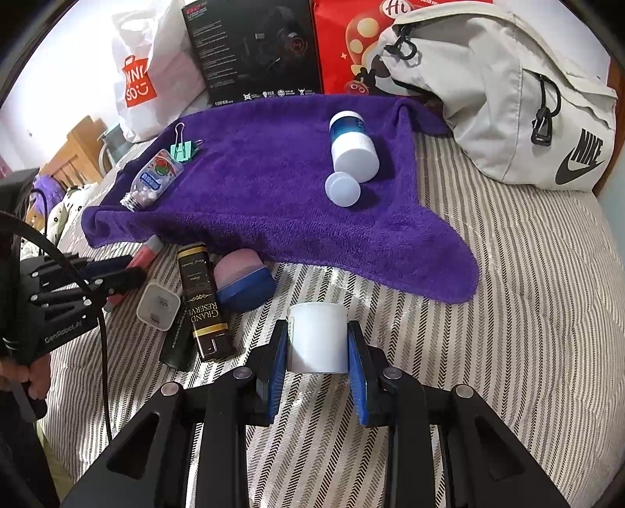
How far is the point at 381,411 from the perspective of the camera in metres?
0.064

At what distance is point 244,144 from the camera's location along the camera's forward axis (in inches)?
9.71

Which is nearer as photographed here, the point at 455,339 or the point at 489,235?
the point at 455,339

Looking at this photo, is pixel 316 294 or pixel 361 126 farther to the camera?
pixel 361 126

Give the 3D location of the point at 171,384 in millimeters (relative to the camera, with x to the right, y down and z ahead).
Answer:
(-51, 41, 65)

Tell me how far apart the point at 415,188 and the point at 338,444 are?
0.155 m

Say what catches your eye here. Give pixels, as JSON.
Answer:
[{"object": "grey backpack", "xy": [508, 98]}]

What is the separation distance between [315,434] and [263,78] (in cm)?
43.0

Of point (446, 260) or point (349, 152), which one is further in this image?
point (349, 152)

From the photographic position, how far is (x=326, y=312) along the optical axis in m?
0.106

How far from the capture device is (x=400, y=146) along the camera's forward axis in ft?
0.568

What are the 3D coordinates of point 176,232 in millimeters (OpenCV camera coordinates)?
(-107, -25, 159)

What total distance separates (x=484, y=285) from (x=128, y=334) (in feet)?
0.891

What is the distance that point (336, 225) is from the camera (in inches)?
4.88

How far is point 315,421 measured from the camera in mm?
108

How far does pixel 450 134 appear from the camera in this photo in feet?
0.717

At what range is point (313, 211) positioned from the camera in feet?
0.577

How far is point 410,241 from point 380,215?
2.15 inches
